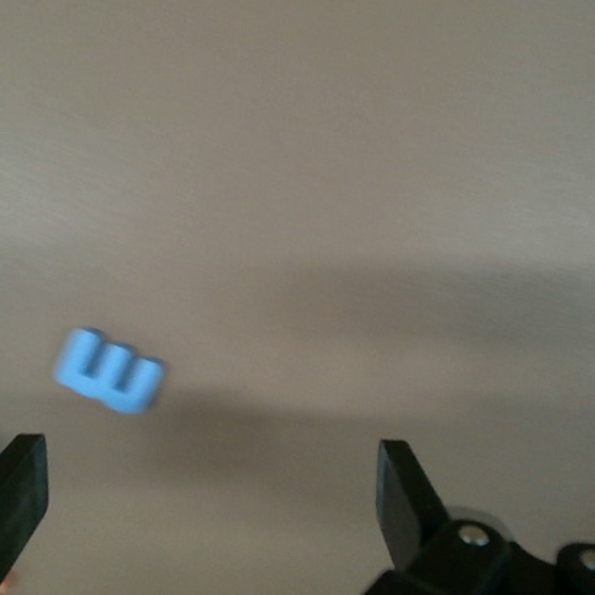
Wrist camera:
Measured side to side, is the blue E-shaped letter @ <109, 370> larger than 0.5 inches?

yes

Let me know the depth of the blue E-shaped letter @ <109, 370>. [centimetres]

Somewhere near 22.6 centimetres.

